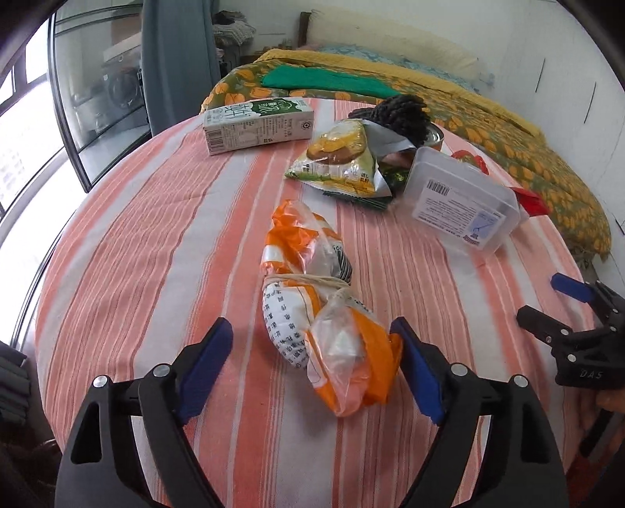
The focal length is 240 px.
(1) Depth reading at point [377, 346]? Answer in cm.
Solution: 8.3
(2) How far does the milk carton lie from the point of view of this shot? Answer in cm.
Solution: 21.6
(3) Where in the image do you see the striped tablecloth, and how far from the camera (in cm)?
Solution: [156, 234], 15.4cm
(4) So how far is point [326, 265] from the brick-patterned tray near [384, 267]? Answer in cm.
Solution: brick-patterned tray not found
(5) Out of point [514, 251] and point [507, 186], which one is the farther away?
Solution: point [507, 186]
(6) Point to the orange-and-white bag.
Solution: [316, 312]
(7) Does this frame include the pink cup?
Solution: no
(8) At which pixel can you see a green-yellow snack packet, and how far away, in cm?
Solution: [340, 160], 16.7cm
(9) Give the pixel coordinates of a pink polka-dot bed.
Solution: pink polka-dot bed not found
